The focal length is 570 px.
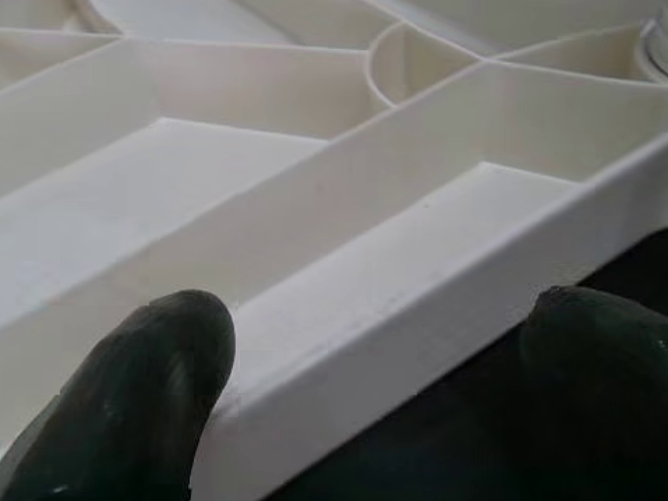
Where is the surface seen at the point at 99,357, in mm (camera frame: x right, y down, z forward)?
(-29, 14, 71)

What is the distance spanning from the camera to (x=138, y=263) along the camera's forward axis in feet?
0.39

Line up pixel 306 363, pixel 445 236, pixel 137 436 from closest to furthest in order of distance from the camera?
pixel 137 436 < pixel 306 363 < pixel 445 236

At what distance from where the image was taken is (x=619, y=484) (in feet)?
0.23

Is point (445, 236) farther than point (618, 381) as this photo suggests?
Yes

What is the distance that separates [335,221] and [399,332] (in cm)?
4.4

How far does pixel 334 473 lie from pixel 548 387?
0.04 metres

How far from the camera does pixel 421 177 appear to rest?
0.15 meters

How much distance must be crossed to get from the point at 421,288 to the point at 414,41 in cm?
9.3

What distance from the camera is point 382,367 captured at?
0.11 m

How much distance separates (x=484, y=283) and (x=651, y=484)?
5.1cm

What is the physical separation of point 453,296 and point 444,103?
0.06m

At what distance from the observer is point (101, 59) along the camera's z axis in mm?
176

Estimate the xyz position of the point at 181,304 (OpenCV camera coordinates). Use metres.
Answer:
(-0.023, 0.009, 0.088)

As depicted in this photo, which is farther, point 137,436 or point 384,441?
point 384,441

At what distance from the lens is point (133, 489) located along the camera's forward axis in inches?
2.31

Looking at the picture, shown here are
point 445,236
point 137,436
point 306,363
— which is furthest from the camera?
point 445,236

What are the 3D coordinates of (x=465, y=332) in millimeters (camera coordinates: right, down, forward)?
(26, 17, 114)

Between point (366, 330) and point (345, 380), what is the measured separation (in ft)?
0.03

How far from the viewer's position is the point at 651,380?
67 mm

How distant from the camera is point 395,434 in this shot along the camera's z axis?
114mm

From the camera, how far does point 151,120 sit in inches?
7.40
